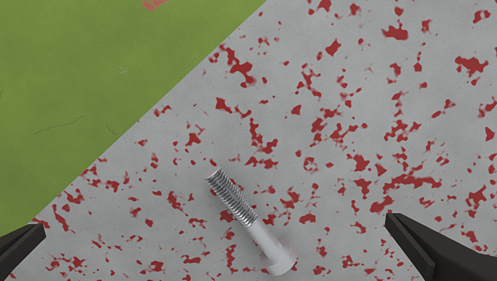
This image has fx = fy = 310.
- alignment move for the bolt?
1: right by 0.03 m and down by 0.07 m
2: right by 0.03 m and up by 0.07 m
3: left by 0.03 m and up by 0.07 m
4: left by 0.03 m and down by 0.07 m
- 1
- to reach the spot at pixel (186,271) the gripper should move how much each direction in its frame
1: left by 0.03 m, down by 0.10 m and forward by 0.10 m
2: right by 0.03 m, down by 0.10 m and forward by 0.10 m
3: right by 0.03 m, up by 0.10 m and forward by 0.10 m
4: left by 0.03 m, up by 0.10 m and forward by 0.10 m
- 1
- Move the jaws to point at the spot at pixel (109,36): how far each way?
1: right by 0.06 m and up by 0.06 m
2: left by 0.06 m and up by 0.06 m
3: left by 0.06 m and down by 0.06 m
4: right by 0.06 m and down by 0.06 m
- 2
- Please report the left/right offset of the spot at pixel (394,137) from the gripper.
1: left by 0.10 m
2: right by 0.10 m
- 2
